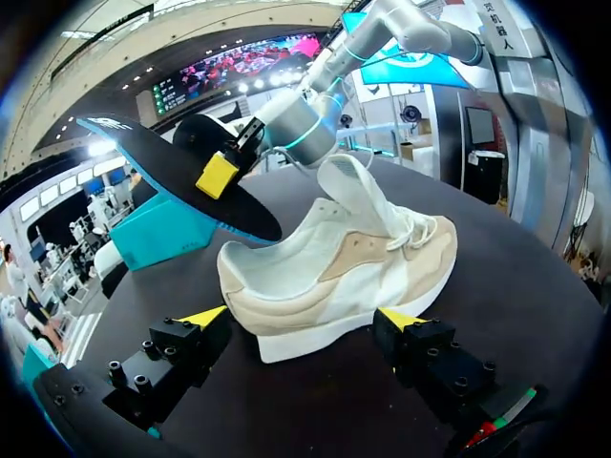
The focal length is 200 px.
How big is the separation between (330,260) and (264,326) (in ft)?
0.260

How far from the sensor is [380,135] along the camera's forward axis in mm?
3934

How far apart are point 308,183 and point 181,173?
0.558 m

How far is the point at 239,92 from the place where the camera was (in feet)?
15.859

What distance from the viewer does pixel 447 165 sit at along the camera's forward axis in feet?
5.097

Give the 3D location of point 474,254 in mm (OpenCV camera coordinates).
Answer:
(258, 30, 221)

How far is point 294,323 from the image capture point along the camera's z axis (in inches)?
6.04

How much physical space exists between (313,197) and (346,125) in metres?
5.270

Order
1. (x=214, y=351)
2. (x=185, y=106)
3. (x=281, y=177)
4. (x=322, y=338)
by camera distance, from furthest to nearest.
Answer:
(x=185, y=106)
(x=281, y=177)
(x=322, y=338)
(x=214, y=351)

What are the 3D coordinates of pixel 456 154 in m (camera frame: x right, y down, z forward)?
(1.519, -0.792, 1.454)

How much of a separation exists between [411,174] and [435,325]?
0.603 meters

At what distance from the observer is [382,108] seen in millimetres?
3414

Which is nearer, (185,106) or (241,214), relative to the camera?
(241,214)

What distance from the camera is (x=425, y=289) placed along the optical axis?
171mm

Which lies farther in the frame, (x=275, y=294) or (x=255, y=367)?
(x=255, y=367)

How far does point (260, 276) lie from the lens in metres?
0.172

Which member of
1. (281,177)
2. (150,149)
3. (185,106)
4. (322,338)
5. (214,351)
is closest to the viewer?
(214,351)

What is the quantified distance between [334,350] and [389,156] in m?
4.336

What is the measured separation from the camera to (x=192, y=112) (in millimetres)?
4826

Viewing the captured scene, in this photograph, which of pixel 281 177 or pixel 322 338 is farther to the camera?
pixel 281 177

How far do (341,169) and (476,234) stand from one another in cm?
28.7

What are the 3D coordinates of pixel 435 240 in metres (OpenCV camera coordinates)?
(0.140, 0.007, 0.180)

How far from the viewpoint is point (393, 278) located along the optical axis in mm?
163
